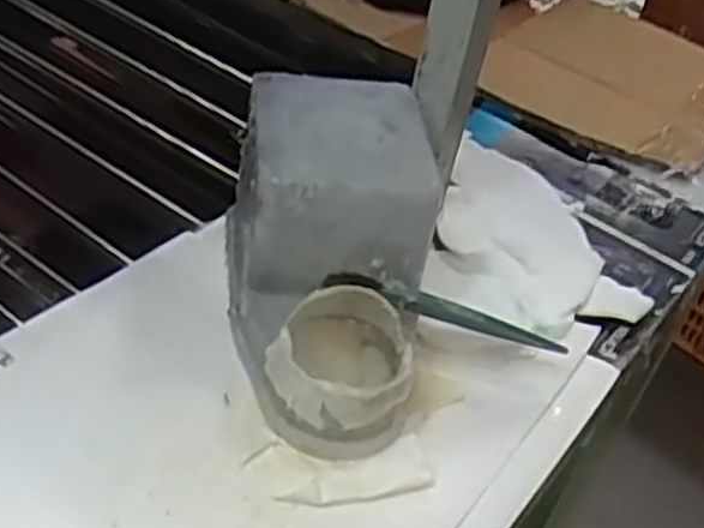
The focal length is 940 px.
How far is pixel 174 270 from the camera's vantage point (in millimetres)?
589

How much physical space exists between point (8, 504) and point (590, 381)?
331mm

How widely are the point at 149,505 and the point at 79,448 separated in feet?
0.157

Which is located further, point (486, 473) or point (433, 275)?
point (433, 275)

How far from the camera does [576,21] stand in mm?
932

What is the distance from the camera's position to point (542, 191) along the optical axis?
71.7 cm

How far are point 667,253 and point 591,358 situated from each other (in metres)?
0.139

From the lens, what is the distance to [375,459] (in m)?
0.490

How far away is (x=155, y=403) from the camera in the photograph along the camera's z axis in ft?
1.648

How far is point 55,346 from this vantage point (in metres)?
0.515

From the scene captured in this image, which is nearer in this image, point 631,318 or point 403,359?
point 403,359

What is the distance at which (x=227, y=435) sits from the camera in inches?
19.42

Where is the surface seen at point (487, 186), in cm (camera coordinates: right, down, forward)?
(10.0, -5.7, 70.0)

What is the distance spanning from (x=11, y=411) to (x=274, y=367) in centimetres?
13.5

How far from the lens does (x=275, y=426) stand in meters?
0.497

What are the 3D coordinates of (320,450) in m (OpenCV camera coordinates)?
(-0.016, 0.098, 0.491)

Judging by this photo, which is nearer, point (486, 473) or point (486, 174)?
point (486, 473)

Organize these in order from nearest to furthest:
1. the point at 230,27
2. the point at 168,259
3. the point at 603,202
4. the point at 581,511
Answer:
1. the point at 168,259
2. the point at 603,202
3. the point at 230,27
4. the point at 581,511

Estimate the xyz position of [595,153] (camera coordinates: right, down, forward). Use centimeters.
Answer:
(19.0, -8.7, 73.9)

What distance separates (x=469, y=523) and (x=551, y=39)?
21.36 inches

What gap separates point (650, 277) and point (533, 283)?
0.096m

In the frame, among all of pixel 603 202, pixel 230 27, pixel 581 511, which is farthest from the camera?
pixel 581 511

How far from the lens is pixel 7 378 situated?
0.490 metres
